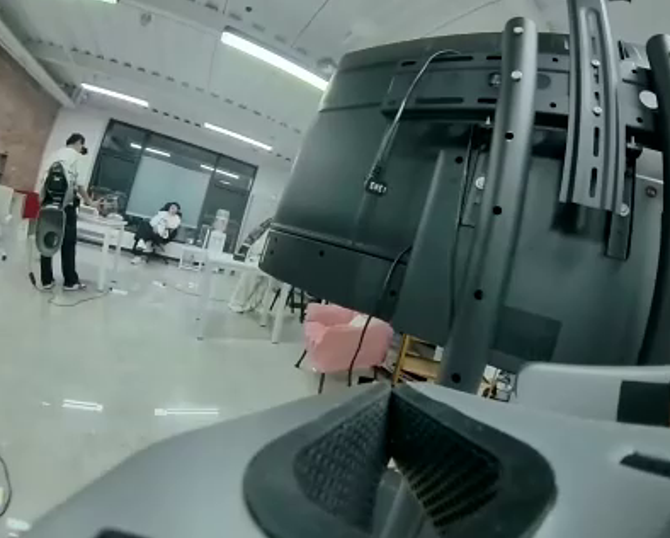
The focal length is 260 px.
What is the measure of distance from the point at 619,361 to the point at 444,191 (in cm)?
34.0

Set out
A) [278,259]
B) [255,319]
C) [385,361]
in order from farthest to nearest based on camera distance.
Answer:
1. [255,319]
2. [385,361]
3. [278,259]

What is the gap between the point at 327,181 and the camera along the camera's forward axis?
558 mm

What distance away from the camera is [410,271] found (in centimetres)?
37.5

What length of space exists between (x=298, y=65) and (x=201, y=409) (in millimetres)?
2604

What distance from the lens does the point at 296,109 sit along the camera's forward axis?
3.419 meters

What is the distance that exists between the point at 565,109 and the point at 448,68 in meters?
0.200

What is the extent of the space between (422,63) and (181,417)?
1827mm

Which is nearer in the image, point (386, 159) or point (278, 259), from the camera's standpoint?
point (386, 159)

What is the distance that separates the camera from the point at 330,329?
174.5cm

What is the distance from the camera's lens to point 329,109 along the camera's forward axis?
603 mm

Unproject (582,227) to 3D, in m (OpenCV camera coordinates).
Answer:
(0.311, -0.054, 0.232)

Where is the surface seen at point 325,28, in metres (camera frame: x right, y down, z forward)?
(-0.182, -2.044, 1.743)

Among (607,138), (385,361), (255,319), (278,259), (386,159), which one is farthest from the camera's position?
(255,319)

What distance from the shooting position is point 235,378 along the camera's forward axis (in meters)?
1.871

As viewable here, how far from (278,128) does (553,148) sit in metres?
4.674

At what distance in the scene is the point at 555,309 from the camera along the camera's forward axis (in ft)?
0.798

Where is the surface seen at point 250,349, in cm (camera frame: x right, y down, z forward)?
(-81.1, 75.9, 242.1)

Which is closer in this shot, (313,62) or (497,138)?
(497,138)

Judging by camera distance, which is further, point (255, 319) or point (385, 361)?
point (255, 319)

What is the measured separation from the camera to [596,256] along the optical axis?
21.8cm

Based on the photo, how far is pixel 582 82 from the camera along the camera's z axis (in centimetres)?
19.5

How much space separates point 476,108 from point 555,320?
12.35 inches
